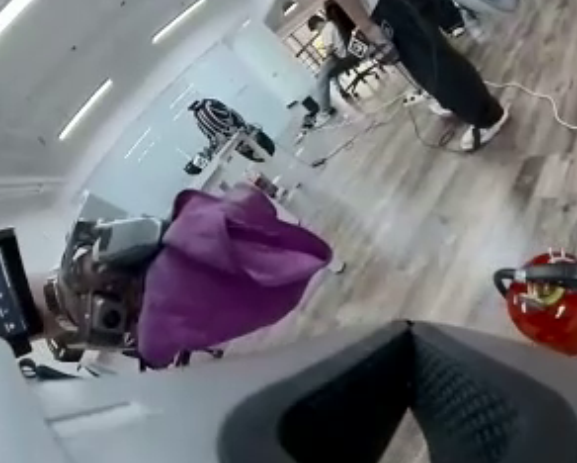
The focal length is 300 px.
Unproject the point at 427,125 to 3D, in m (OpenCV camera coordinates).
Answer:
(0.811, -0.639, 1.588)

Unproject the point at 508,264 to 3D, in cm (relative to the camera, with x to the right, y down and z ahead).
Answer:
(62.0, 12.2, 71.1)

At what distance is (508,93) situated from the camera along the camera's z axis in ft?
3.57

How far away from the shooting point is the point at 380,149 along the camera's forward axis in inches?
76.30

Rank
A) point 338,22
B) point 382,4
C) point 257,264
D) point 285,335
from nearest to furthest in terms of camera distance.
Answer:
1. point 257,264
2. point 382,4
3. point 285,335
4. point 338,22

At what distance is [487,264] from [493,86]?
1137 mm

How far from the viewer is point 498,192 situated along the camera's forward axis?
2.850ft

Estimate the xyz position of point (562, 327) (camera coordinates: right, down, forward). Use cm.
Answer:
(30.2, 13.3, 24.9)

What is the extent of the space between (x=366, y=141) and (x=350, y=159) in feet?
0.63

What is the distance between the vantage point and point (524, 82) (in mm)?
1027

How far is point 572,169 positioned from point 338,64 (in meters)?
3.27

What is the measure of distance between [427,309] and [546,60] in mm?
1405

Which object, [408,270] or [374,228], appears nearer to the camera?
[408,270]

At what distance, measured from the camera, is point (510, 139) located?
93.7cm

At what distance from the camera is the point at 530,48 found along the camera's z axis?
1.11 metres

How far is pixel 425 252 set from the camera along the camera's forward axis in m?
1.05

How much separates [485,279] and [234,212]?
834 mm

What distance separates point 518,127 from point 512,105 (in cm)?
19.4

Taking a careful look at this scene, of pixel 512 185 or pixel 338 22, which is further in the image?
pixel 338 22

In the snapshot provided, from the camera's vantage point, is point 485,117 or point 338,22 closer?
point 485,117

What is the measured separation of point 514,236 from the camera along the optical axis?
73.3 cm

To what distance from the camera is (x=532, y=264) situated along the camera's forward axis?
28.3cm

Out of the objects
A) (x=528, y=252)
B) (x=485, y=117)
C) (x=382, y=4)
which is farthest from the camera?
(x=485, y=117)
